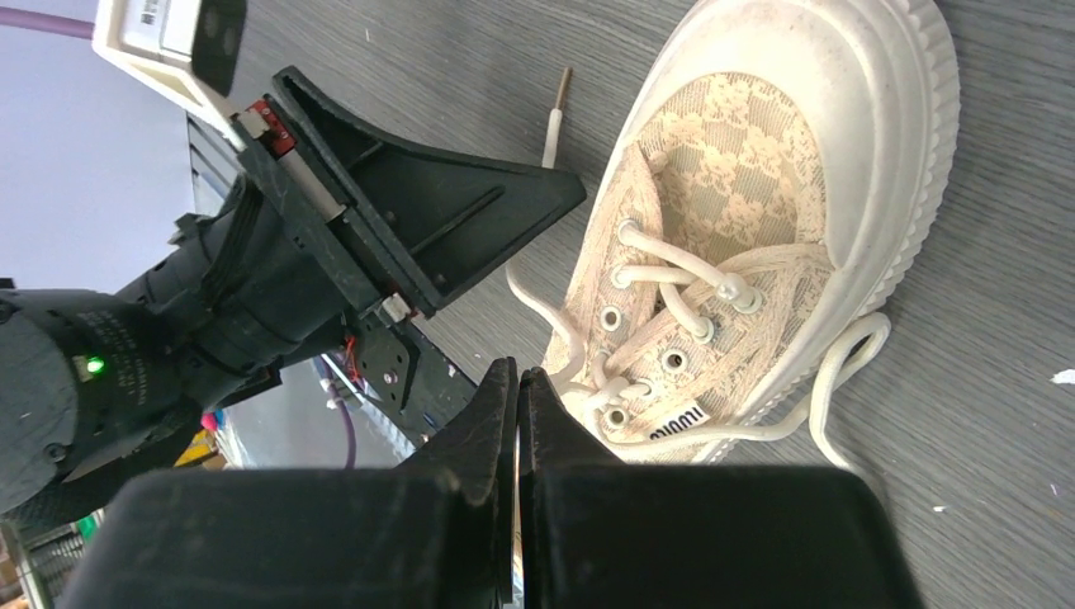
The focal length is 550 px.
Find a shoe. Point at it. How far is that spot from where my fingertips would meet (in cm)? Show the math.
Where the fingertips would meet: at (519, 378), depth ≈ 14.9 cm
Shoe: at (773, 183), depth ≈ 16.1 cm
Forward = object depth − fingertip depth = 16.1 − 14.9 = 1.2 cm
Right of the fingertips ≈ 7.5 cm
Down from the fingertips ≈ -5.6 cm
Distance = √(forward² + right² + down²) = √(1.2² + 7.5² + (-5.6)²) = 9.4 cm
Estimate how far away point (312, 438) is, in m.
0.59
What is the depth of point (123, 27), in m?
0.18
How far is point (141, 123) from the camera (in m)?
0.55
